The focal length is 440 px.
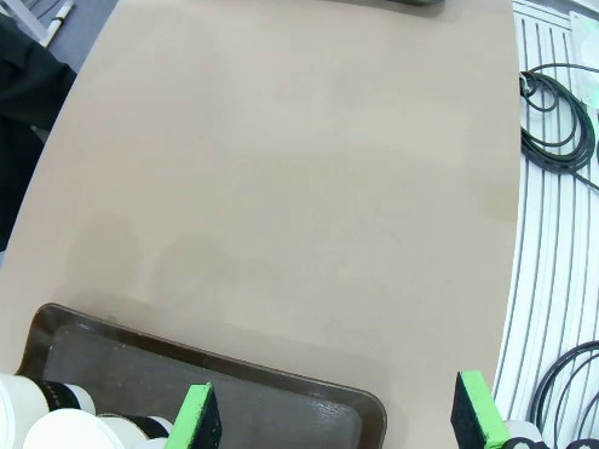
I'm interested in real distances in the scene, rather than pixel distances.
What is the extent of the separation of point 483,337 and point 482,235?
0.108 m

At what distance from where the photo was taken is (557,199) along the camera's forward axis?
49.0 cm

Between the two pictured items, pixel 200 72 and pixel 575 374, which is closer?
pixel 575 374

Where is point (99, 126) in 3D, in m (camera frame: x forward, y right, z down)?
(0.518, -0.256, -0.132)

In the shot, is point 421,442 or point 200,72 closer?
point 421,442

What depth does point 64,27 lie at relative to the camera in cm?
170.0

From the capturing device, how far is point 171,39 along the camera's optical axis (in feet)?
1.815

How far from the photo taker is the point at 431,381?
1.319 ft

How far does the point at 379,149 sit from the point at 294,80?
13.6cm

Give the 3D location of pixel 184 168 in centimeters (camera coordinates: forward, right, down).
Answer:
(48.9, -13.1, -6.6)

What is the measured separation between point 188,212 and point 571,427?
1.649 ft

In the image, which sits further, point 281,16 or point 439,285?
point 281,16

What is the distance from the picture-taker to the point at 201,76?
52.7cm

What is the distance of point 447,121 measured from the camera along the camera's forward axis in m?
0.487

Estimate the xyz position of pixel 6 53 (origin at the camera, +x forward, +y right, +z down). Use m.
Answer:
(0.464, -0.386, -0.241)

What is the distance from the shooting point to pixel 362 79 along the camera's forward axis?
20.09 inches

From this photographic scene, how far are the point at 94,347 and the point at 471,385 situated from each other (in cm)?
42.0

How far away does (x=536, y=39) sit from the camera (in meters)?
0.582

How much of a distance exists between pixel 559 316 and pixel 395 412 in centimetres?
23.0

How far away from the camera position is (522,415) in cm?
40.7

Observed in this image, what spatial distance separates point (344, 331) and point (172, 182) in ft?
0.831
